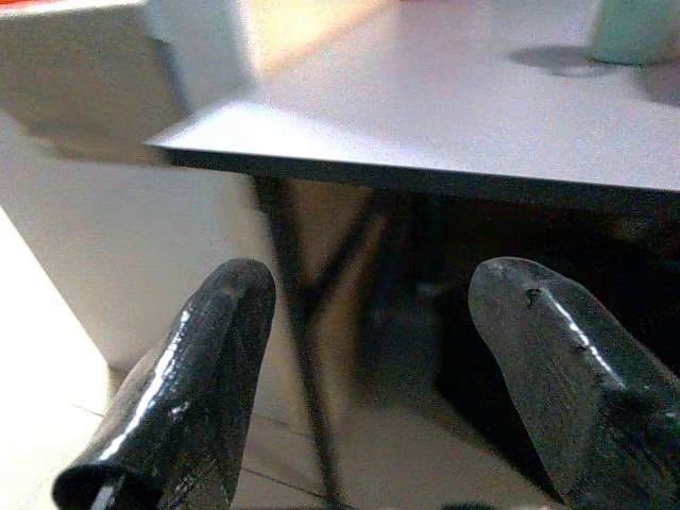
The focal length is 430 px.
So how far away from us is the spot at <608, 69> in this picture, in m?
0.342 m

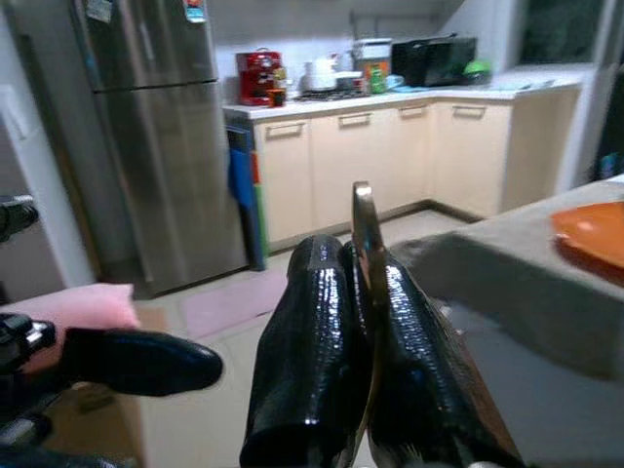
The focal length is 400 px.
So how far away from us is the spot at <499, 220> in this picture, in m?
0.485 m

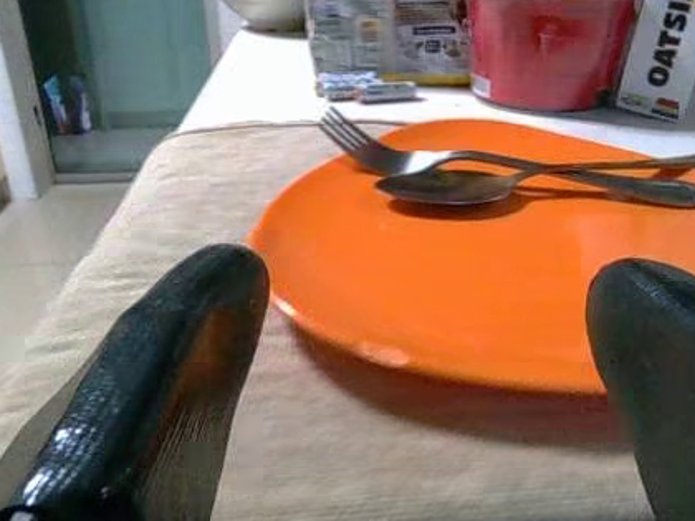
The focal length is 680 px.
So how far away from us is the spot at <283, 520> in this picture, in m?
0.158 m

